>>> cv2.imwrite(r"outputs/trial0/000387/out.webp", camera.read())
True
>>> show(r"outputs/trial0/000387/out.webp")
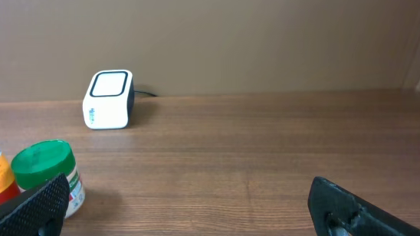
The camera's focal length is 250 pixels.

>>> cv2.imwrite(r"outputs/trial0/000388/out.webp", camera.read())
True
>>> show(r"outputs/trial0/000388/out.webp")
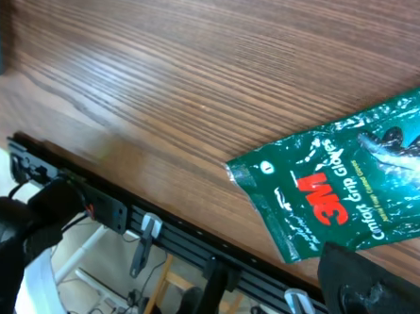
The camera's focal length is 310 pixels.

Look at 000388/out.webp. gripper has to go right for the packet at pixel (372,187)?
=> yes
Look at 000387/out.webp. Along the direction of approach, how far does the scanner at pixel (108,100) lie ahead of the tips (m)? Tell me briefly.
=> Approx. 0.374 m.
